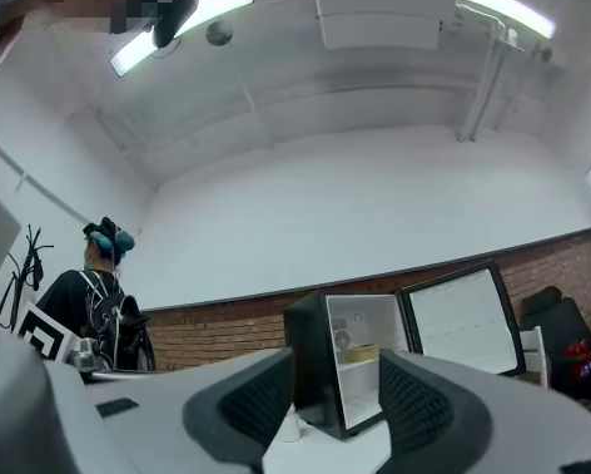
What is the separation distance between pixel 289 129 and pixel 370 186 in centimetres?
110.5

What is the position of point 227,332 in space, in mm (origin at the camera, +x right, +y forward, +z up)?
(-559, 1369, -729)

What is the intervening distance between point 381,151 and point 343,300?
1641 millimetres

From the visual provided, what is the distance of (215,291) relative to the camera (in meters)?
1.46

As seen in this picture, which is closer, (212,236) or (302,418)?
(302,418)

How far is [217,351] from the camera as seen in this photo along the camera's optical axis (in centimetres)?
132.0

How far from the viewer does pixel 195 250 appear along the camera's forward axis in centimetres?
170.8

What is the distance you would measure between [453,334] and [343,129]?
2.13 metres

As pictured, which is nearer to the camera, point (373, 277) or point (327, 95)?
point (373, 277)

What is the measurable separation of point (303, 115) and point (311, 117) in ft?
0.26

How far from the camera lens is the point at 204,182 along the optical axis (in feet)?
7.01

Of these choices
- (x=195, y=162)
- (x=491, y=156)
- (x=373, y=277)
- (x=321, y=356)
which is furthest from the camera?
(x=195, y=162)

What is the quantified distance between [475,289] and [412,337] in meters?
0.32

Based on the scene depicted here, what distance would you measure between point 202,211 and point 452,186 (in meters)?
2.40

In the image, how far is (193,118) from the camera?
1826 mm

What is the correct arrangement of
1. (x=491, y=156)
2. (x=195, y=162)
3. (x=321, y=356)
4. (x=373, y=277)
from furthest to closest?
(x=195, y=162) → (x=491, y=156) → (x=373, y=277) → (x=321, y=356)

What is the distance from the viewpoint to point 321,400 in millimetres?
461

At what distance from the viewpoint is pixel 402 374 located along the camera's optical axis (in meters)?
0.06

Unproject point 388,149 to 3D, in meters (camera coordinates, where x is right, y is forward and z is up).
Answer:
(0.882, 1.658, 0.890)

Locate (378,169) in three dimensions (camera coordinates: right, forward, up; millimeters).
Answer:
(727, 1567, 625)

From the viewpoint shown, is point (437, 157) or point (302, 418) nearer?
point (302, 418)

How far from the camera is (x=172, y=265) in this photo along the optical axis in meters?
1.72

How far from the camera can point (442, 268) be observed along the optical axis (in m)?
1.07
